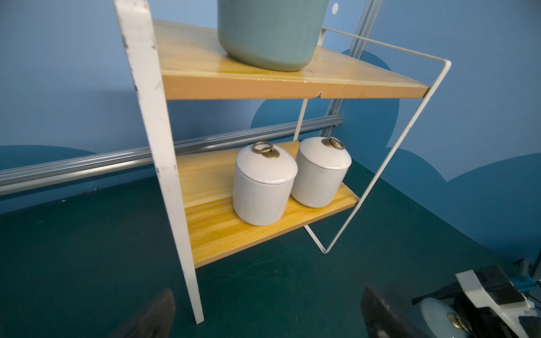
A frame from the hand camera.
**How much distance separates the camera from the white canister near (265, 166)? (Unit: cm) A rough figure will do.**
20 cm

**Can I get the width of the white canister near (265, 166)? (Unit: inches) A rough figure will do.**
3 in

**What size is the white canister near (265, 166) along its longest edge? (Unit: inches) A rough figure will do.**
4 in

